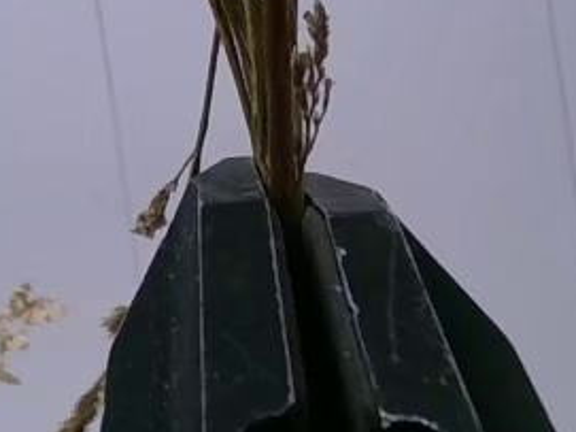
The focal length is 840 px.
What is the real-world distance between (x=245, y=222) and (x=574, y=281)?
2.016ft

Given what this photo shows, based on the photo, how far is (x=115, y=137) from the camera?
0.745 m

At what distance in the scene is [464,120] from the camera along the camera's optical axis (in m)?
0.651

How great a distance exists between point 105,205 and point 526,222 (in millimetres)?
360

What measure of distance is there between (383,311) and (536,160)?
60.0 centimetres

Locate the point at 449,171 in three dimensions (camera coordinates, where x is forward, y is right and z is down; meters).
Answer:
(0.661, 0.123, -0.036)

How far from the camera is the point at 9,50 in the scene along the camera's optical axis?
75.1 cm

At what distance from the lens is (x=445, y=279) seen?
7.5 centimetres

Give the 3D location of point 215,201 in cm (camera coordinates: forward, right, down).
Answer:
(7.8, -0.7, -0.1)

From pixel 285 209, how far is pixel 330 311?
1.7 cm

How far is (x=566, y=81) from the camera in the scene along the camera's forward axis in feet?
2.049

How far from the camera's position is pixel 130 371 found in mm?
66

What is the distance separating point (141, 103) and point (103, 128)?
46 mm

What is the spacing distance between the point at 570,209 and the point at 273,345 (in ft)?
2.011

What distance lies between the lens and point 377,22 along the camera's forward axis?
65.2cm

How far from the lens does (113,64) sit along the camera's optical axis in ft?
2.389

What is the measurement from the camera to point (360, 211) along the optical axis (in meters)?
0.079

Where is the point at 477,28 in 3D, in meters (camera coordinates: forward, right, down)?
(0.633, 0.141, -0.141)
